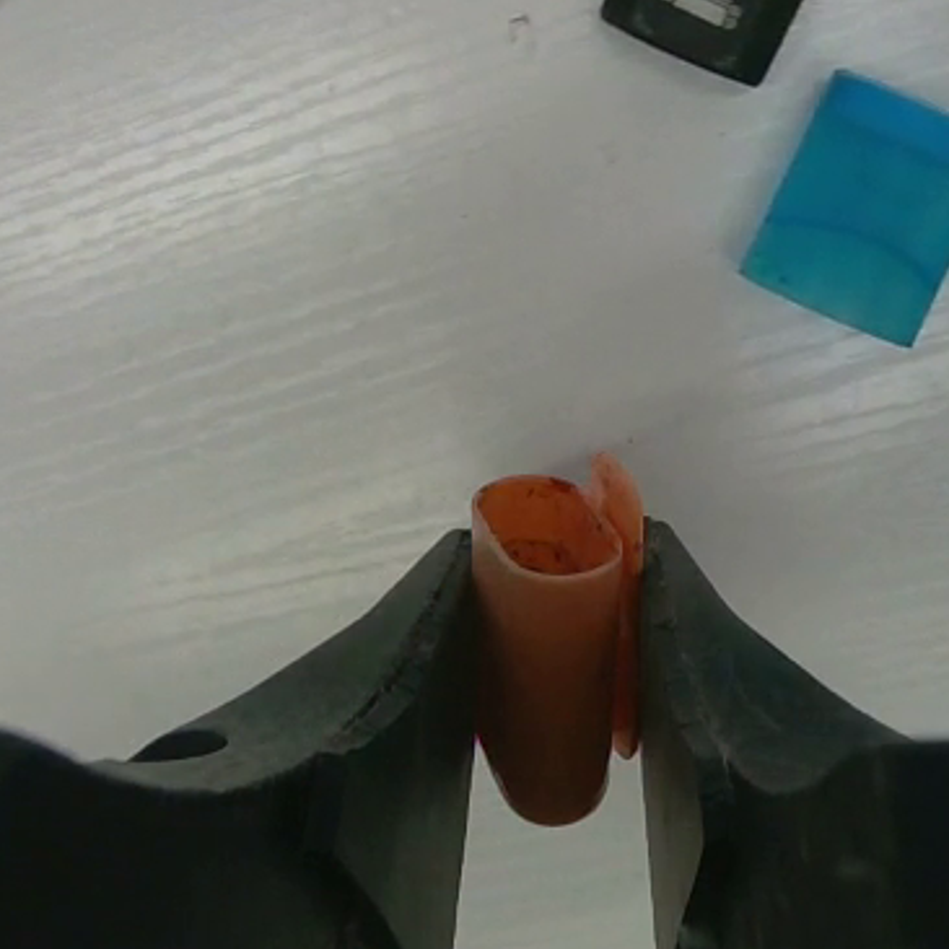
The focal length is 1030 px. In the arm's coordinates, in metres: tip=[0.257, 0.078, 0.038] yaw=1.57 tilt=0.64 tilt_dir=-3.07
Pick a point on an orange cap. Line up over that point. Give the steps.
Orange cap: pixel (545, 659)
Spot straight below the gripper: (560, 552)
Gap right in the image ≈ 0.000 m
Gap up in the image ≈ -0.004 m
Image right, in the arm's axes = (cos(yaw), sin(yaw)) = (cos(1.57), sin(1.57)) = (0.001, 1.000)
Image up, in the arm's axes = (-sin(yaw), cos(yaw)) = (-1.000, 0.001)
Move = gap right * image right + gap up * image up = 0.000 * (0.001, 1.000) + (-0.004) * (-1.000, 0.001) = (0.004, 0.000) m
Target = tip + move = (0.257, 0.078) + (0.004, 0.000) = (0.261, 0.078) m
Distance to move = sqrt(0.004^2 + 0.000^2) = 0.004 m
Lined up before the move (within 0.02 m)? 0.004 < 0.02, so yes
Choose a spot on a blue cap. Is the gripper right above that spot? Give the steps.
Blue cap: pixel (875, 203)
Spot straight below the gripper: (560, 552)
Gap right in the image ≈ 0.043 m
Gap up in the image ≈ 0.049 m
Image right, in the arm's axes = (cos(yaw), sin(yaw)) = (cos(1.57), sin(1.57)) = (0.001, 1.000)
Image up, in the arm's axes = (-sin(yaw), cos(yaw)) = (-1.000, 0.001)
Move = gap right * image right + gap up * image up = 0.043 * (0.001, 1.000) + 0.049 * (-1.000, 0.001) = (-0.049, 0.043) m
Target = tip + move = (0.257, 0.078) + (-0.049, 0.043) = (0.208, 0.121) m
Distance to move = sqrt((-0.049)^2 + 0.043^2) = 0.065 m
Lined up (within 0.02 m)? 0.065 >= 0.02, so no
